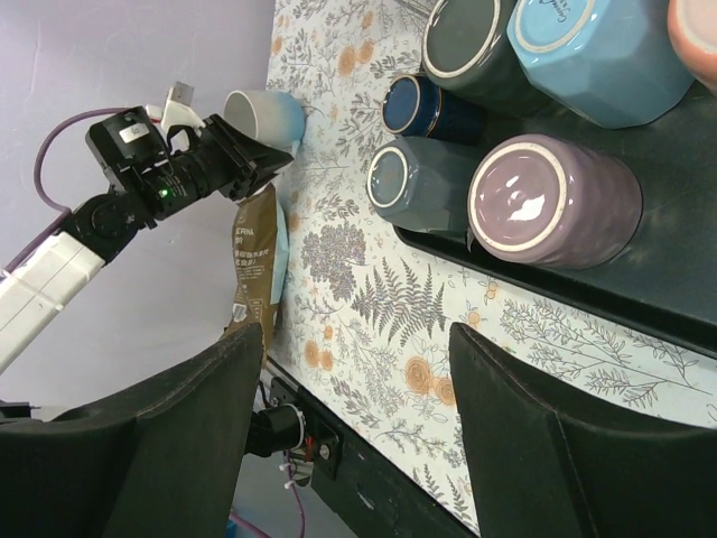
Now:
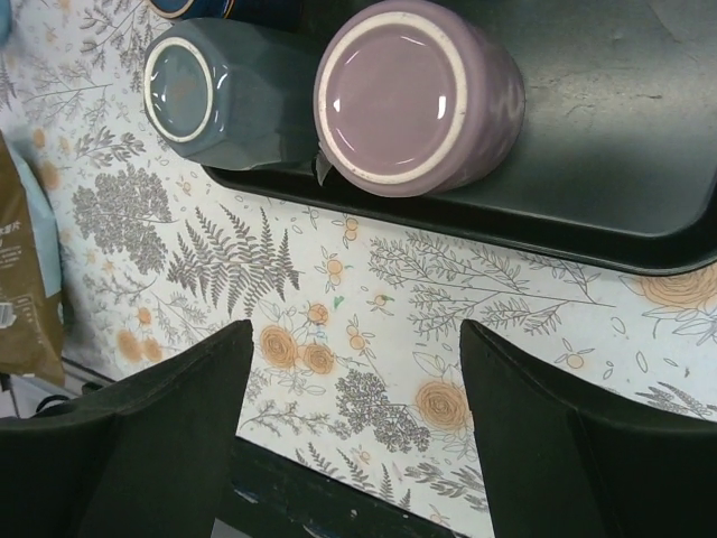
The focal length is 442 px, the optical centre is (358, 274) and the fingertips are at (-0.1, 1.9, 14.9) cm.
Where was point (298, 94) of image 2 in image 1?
[463, 187]
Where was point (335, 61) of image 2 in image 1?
[486, 168]
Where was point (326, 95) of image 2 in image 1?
[477, 189]
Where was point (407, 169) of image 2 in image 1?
[520, 242]
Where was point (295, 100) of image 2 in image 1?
[461, 190]
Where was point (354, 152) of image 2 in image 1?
[488, 227]
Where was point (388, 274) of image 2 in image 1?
[514, 330]
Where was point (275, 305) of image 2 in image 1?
[423, 340]
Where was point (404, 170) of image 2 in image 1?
[518, 243]
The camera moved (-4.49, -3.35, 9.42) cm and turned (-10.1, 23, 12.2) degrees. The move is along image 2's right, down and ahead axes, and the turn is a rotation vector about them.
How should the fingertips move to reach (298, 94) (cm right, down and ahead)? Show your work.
Match in image 1: (463, 187)
Lens distortion: small
Corrected for the turn = (463, 187) rotated by (10.1, -23, -12.2) degrees = (254, 100)
Shift in x = 254 - 298 = -44 px
Pixels from centre = 254 - 358 = -104 px
Depth = (focal length * move right - pixels from centre * move ahead) / shift = (442 * (-4.49) - (-104) * 9.42) / (-44) = (-1984.58 - (-979.68)) / (-44) = -1004.9 / (-44) = 22.8 cm
Right of the camera = (x - centre x) * depth / focal length = (298 - 358) * 22.8 / 442 = -3.1 cm
Down from the camera = (y - centre y) * depth / focal length = (94 - 274) * 22.8 / 442 = -9.3 cm
Offset = (right, down, depth) - fingertips = (-3.1, -9.3, 22.8) - (-0.1, 1.9, 14.9) = (-3.0, -11.2, 7.9) cm
Would closing now pinch that exact spot? no
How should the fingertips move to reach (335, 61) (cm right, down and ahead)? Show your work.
Match in image 1: (486, 168)
Lens distortion: small
Corrected for the turn = (486, 168) rotated by (10.1, -23, -12.2) degrees = (273, 77)
Shift in x = 273 - 335 = -62 px
Pixels from centre = 273 - 358 = -85 px
Depth = (focal length * move right - pixels from centre * move ahead) / shift = (442 * (-4.49) - (-85) * 9.42) / (-62) = (-1984.58 - (-800.7)) / (-62) = -1183.88 / (-62) = 19.1 cm
Right of the camera = (x - centre x) * depth / focal length = (335 - 358) * 19.1 / 442 = -1.0 cm
Down from the camera = (y - centre y) * depth / focal length = (61 - 274) * 19.1 / 442 = -9.2 cm
Offset = (right, down, depth) - fingertips = (-1.0, -9.2, 19.1) - (-0.1, 1.9, 14.9) = (-0.9, -11.1, 4.2) cm
Would closing now pinch that exact spot? no
